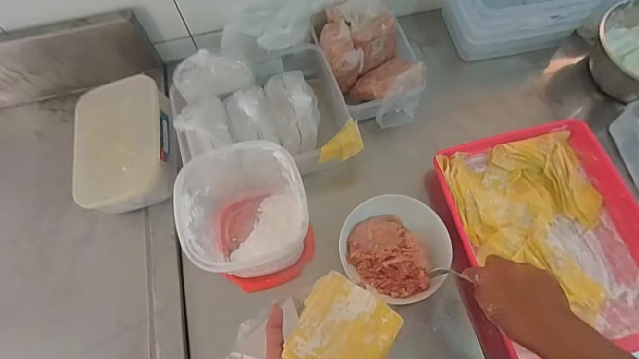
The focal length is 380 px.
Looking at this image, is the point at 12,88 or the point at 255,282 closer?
the point at 255,282

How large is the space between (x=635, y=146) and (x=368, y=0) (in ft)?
1.724

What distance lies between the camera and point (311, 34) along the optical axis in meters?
0.757

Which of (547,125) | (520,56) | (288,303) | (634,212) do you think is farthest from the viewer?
(520,56)

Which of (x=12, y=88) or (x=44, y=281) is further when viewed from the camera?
(x=12, y=88)

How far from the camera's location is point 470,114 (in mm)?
744

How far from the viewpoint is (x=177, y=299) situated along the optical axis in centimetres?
61.8

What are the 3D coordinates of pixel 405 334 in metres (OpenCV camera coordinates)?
(0.134, 0.241, 0.595)

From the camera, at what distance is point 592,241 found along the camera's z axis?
0.632m

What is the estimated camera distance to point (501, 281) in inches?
16.84

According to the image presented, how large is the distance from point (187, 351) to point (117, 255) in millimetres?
215

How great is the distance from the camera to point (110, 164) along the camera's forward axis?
62.9 centimetres

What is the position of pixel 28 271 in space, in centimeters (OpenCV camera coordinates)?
(-50.3, 16.0, 66.1)

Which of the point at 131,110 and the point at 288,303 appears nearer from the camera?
the point at 288,303

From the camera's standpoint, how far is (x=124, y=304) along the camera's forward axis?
633mm

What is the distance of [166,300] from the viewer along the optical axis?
0.616 metres

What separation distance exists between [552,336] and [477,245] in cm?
25.5

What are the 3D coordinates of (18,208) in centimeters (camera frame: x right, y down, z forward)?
(-53.2, 5.1, 67.7)

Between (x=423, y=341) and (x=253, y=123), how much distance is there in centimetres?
42.8

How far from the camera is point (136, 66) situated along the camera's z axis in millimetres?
770

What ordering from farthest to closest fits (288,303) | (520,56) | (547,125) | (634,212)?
1. (520,56)
2. (547,125)
3. (634,212)
4. (288,303)

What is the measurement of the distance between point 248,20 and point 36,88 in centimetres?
44.5

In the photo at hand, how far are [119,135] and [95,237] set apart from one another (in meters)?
0.210
